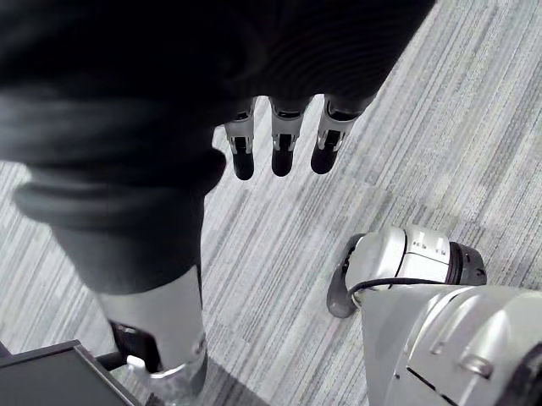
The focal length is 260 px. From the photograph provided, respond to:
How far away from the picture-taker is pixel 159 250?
7.1cm

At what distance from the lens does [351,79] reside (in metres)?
0.09

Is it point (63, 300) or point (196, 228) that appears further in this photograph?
point (63, 300)

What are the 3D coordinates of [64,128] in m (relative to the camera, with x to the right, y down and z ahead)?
(-0.041, -0.018, 0.053)

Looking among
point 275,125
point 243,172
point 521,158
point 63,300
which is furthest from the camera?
point 63,300

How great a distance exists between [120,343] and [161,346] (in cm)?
1.5

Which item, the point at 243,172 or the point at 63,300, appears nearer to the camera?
the point at 243,172

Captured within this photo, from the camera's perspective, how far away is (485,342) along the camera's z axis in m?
0.12

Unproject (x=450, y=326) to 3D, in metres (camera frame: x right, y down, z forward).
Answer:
(0.104, 0.062, 0.140)

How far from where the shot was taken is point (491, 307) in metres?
0.13

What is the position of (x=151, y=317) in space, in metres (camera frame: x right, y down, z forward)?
(-0.036, 0.034, 0.083)

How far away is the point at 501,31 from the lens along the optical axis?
51.5 cm

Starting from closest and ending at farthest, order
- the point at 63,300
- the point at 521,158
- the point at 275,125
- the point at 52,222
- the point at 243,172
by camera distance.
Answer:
the point at 52,222
the point at 275,125
the point at 243,172
the point at 521,158
the point at 63,300

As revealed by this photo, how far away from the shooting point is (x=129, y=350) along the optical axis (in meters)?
0.09

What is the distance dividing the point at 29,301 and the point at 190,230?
1167 mm

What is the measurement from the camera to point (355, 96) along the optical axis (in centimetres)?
9.7

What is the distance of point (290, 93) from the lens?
0.286ft

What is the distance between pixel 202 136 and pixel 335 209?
551 mm

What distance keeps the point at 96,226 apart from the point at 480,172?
656mm

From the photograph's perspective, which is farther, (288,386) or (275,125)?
(288,386)

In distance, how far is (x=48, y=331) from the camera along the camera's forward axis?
2.726 ft

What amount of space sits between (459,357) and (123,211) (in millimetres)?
161

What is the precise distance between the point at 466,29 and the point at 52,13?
0.78 meters
